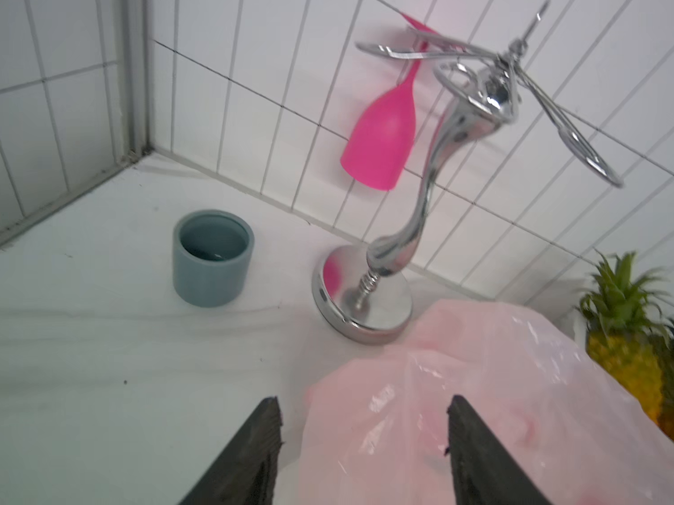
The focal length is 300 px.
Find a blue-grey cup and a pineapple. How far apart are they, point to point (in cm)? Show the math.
Blue-grey cup: pixel (214, 238), depth ≈ 33.8 cm
Pineapple: pixel (613, 306), depth ≈ 45.7 cm
Gap in the image plane ≈ 56.2 cm
Depth gap = 45.7 - 33.8 = 11.9 cm
Straight-line distance = sqrt(gap in the image plane^2 + depth gap^2) = sqrt(56.2^2 + 11.9^2) = 57.4 cm
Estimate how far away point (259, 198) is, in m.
0.49
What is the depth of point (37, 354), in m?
0.24
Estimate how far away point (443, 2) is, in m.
0.35
